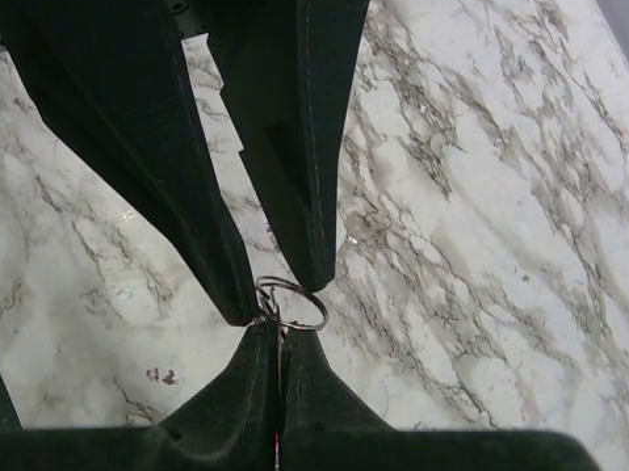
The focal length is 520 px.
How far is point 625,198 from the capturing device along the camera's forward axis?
0.554m

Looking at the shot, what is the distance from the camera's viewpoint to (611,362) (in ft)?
1.590

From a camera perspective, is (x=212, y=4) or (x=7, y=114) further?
(x=7, y=114)

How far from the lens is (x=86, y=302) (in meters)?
0.345

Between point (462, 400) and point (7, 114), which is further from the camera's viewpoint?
point (462, 400)

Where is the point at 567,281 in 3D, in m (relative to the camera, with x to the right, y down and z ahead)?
(0.244, 0.044, 0.494)

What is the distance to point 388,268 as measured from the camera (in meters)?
0.431

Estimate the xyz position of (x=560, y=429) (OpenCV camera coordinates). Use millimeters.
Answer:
(217, 171, 443)

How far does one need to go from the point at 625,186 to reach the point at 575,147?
73 mm

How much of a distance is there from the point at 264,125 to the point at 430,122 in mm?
391

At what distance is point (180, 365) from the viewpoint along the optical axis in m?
0.354

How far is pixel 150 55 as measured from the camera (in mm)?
86

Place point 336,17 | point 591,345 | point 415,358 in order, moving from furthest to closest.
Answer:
point 591,345 → point 415,358 → point 336,17

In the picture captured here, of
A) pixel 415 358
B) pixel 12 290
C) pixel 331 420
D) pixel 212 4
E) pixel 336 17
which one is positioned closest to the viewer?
pixel 331 420

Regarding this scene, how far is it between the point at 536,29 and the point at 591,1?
0.365ft

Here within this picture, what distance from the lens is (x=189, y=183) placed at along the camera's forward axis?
0.104 metres

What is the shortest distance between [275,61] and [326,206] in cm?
3.6

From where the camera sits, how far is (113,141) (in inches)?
4.79

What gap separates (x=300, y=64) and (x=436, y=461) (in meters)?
0.088

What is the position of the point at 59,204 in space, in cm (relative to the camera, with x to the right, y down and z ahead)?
(-17.8, -2.2, 35.8)

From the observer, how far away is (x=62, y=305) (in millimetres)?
340

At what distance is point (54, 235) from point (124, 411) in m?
0.129

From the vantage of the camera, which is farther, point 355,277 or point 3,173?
point 355,277
